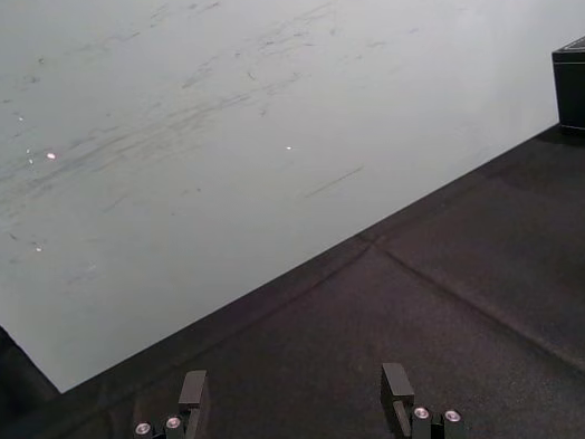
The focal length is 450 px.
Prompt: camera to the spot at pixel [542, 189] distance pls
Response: Approximately 516 mm

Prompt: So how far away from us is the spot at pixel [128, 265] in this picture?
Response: Approximately 671 mm

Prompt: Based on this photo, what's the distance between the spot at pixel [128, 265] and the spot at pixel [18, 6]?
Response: Approximately 385 mm

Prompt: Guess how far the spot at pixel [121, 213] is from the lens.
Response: Approximately 646 mm

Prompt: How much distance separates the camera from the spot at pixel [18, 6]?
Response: Approximately 569 mm

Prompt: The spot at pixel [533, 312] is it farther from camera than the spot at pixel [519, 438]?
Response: Yes

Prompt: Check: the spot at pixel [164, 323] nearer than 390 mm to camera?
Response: No

